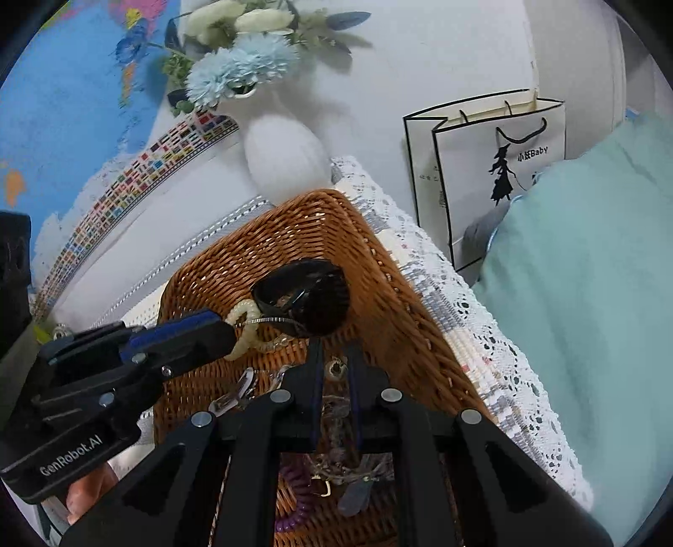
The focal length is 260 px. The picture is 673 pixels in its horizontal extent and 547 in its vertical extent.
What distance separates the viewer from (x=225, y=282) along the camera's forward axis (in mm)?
238

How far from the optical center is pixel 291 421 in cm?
7.1

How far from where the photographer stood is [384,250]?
15.3cm

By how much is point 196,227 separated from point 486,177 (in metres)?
0.48

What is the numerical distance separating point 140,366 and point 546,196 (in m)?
0.28

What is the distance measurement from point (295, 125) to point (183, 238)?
277mm

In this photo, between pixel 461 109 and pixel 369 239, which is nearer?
pixel 369 239

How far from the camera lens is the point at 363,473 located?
112mm

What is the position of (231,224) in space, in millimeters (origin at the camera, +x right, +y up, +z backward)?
(-156, 82, -358)

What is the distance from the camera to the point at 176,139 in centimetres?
27.5

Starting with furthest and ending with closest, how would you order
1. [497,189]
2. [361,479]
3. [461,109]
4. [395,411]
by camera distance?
[497,189] > [461,109] > [361,479] > [395,411]

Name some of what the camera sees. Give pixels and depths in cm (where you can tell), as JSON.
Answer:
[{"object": "black band", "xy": [311, 303]}, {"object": "brown wicker basket", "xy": [379, 269], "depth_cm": 14.4}, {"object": "silver chain", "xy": [269, 320]}]

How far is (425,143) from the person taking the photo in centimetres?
34.0

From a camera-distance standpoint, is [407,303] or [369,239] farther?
[369,239]

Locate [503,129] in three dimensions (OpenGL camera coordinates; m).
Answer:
(0.241, 0.215, -0.266)

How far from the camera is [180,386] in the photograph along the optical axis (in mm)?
163

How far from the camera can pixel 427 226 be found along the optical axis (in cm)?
48.7

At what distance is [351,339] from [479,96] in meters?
0.45
